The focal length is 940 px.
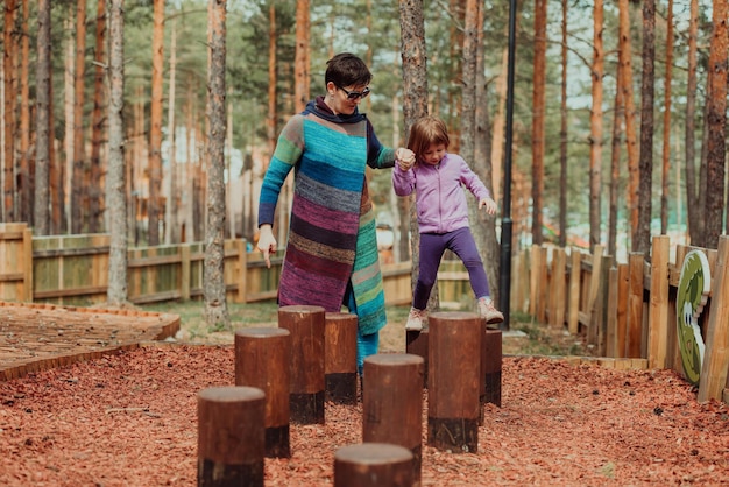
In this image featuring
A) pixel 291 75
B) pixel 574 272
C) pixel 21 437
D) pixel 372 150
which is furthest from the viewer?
pixel 291 75

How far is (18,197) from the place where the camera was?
33406mm

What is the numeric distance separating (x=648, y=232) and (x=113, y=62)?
399 inches

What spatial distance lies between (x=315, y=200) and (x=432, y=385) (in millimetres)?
1391

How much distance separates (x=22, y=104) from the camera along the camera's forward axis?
96.5 ft

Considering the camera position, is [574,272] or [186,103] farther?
[186,103]

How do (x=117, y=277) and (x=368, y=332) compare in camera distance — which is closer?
(x=368, y=332)

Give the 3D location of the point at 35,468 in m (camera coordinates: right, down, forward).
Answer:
(-1.49, 1.02, 4.27)

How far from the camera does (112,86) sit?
1453 centimetres

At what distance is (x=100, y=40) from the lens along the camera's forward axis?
26.2 metres

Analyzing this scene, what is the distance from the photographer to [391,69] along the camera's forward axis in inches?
1547

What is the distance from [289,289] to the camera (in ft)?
18.5

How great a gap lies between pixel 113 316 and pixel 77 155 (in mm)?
17716

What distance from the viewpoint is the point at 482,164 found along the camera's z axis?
17.4 meters

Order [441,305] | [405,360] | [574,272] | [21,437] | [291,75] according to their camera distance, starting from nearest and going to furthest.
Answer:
[405,360] < [21,437] < [574,272] < [441,305] < [291,75]

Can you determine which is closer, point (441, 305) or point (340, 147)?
point (340, 147)

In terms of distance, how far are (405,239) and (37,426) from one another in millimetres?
33312

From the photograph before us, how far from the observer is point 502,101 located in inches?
1243

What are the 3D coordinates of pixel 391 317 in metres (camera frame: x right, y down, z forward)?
(0.52, 1.41, 18.00)

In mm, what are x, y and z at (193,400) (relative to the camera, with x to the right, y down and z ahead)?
(-1118, 1027, 6172)

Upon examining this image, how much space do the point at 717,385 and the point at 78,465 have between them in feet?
13.8

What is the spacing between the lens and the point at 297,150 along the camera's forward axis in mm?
5414

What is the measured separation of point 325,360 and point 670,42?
79.1 feet
